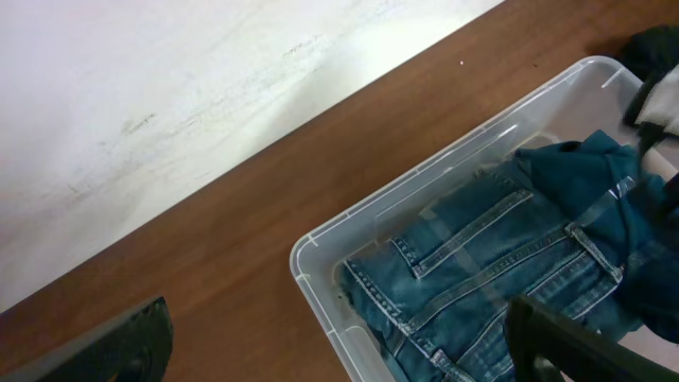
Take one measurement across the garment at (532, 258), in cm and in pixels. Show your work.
Physical span ≈ 28.7 cm
Edge pixels: (368, 325), (642, 215)
Span in pixels = √((642 - 368)² + (325 - 215)²) = 295 px
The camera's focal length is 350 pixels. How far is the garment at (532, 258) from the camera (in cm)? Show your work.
Depth = focal length · physical span / span in pixels = 350 · 28.7 / 295 = 34.1 cm
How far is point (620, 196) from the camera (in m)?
0.338
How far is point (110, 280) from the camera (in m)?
0.499
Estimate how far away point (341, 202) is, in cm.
48.7
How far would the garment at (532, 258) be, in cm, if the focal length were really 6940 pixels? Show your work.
Depth = focal length · physical span / span in pixels = 6940 · 28.7 / 295 = 675.2 cm
